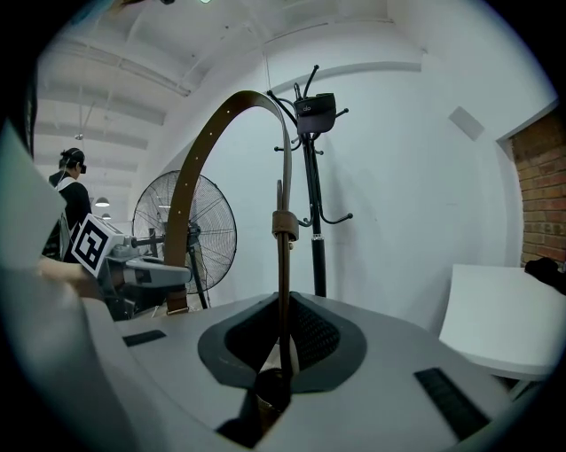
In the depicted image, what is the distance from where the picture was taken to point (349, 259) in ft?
2.365

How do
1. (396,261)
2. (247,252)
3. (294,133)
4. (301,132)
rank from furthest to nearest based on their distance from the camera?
(247,252), (294,133), (396,261), (301,132)

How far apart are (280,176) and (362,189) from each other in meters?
0.514

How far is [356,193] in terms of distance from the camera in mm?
684

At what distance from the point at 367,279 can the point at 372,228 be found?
0.304 metres

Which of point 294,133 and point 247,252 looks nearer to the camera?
point 294,133

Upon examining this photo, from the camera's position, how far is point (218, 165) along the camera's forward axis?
1.118m

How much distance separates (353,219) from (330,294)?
493 mm

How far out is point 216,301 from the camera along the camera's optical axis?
4.185 ft

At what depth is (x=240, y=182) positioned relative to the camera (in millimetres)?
1013

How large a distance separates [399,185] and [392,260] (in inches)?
16.36

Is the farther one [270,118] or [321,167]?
[270,118]

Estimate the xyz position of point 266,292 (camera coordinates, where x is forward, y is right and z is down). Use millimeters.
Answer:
(979, -129, 516)

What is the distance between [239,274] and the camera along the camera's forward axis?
3.555 feet

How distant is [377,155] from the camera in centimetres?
61.3

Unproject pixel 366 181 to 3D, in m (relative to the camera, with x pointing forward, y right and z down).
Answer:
(0.654, 0.467, -0.250)

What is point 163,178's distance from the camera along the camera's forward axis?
0.638 meters
